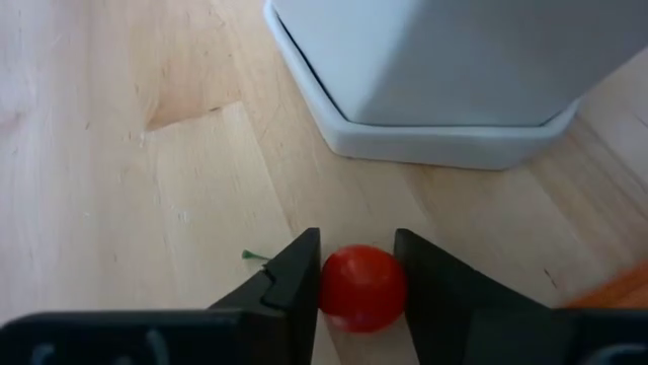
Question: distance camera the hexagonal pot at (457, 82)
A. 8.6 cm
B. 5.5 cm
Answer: A. 8.6 cm

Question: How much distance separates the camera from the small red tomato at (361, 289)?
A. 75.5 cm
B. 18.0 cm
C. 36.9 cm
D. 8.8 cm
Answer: D. 8.8 cm

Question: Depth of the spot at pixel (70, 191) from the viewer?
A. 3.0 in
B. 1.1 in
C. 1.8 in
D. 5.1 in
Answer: D. 5.1 in

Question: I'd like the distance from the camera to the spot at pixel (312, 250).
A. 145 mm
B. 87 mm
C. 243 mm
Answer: B. 87 mm

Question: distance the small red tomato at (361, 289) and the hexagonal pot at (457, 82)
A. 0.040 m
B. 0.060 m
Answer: B. 0.060 m

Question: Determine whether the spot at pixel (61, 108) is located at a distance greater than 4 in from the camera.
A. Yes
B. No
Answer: A. Yes

